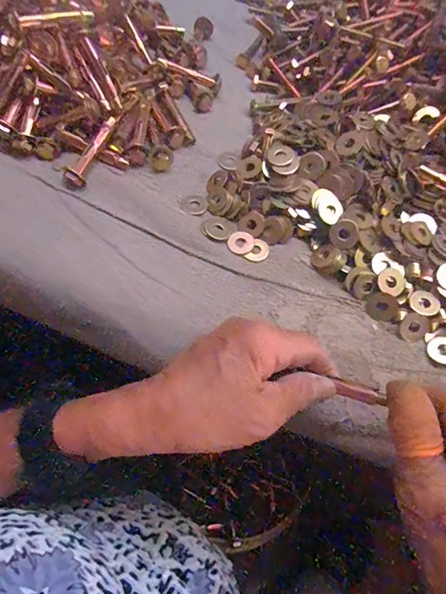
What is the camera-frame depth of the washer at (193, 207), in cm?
31.5
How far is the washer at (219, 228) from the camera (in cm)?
30.4
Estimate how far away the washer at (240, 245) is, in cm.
30.2
